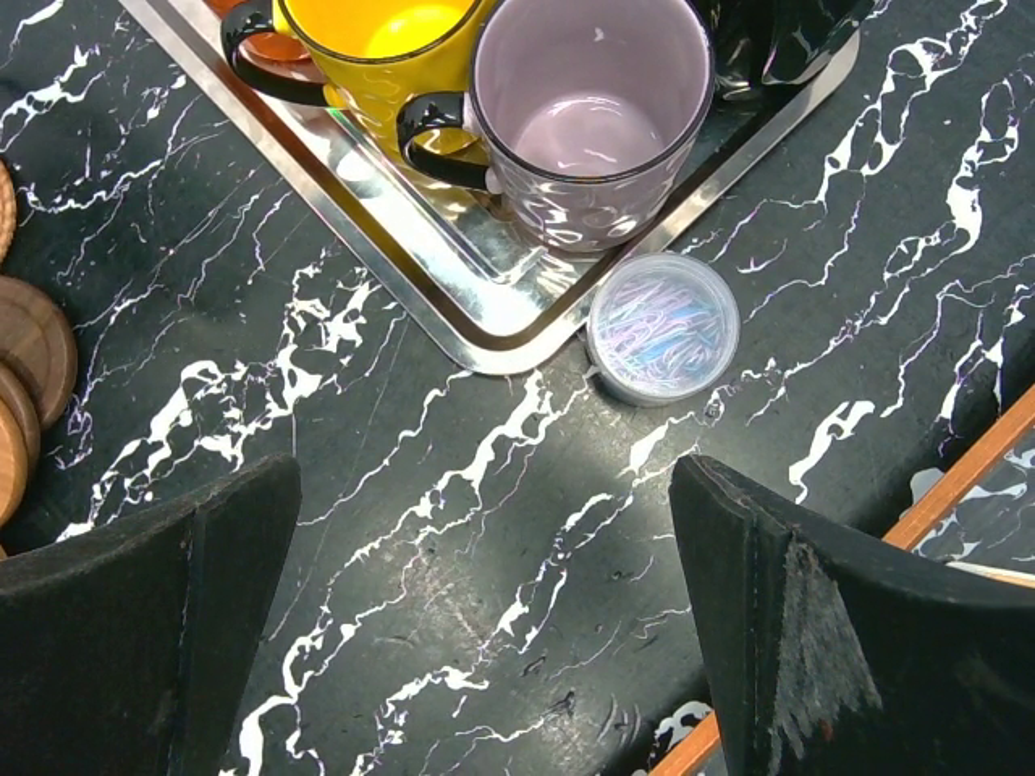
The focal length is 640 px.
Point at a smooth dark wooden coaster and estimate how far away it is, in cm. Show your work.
Position in the image: (38, 343)
Edge pixels: (38, 291), (38, 416)
Size in pixels = 416 − 291 = 125 px
Actual size ≈ 6.5 cm
Distance from the camera = focal length × actual size ÷ size in pixels = 640 × 6.5 ÷ 125 = 33.3 cm
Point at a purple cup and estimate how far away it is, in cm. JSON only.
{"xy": [587, 101], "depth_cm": 30.4}
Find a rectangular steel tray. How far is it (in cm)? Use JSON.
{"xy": [502, 299], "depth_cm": 31.4}
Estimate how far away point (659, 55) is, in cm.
25.1
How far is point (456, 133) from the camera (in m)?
0.303
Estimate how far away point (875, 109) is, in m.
0.308
